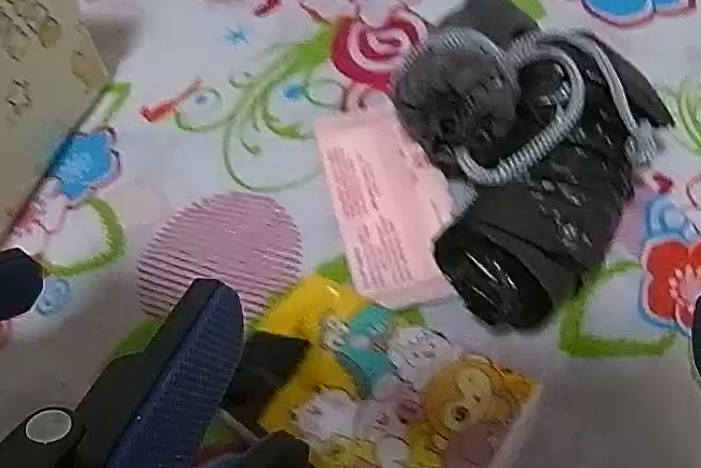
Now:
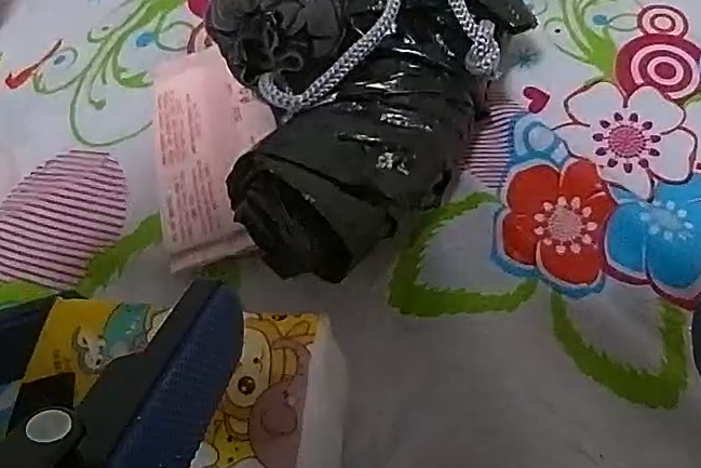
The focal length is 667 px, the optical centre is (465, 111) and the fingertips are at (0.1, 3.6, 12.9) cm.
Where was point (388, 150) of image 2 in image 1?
[571, 224]
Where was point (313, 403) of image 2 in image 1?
[513, 434]
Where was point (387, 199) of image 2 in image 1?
[579, 265]
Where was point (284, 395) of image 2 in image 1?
[489, 432]
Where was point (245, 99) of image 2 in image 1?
[420, 165]
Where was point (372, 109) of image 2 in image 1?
[558, 188]
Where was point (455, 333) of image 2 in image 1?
[615, 372]
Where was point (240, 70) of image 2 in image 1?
[427, 141]
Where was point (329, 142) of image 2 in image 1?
[533, 215]
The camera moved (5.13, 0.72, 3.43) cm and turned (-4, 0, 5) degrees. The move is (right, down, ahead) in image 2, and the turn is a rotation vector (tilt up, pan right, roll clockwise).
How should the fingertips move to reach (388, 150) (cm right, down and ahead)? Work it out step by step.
Match in image 1: (571, 224)
Lens distortion: small
Without the rotation = (571, 224) rotated by (4, 0, -5) degrees = (577, 167)
Shift in x = 577 - 388 = 189 px
Pixels from centre = 577 - 465 = 112 px
Depth = (focal length · move right - pixels from centre · move ahead) / shift = (667 · 5.13 - 112 · 3.43) / 189 = (3421.71 - 384.16) / 189 = 3037.55 / 189 = 16.1 cm
Right of the camera = (x - centre x) · depth / focal length = (388 - 465) · 16.1 / 667 = -1.9 cm
Down from the camera = (y - centre y) · depth / focal length = (150 - 111) · 16.1 / 667 = 0.9 cm
Offset = (right, down, depth) - fingertips = (-1.9, 0.9, 16.1) - (0.1, 3.6, 12.9) = (-2.0, -2.7, 3.2) cm
Would the fingertips close on that exact spot? no
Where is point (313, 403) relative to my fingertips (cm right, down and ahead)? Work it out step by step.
Match in image 1: (513, 434)
Lens distortion: too large to triangulate
Estimated depth ≈ 11.8 cm
Right of the camera ≈ -2.9 cm
Down from the camera ≈ 5.7 cm
Offset = (right, down, depth) - fingertips = (-2.9, 5.7, 11.8) - (0.1, 3.6, 12.9) = (-3.0, 2.1, -1.1) cm
Would the fingertips close on that exact spot? maybe
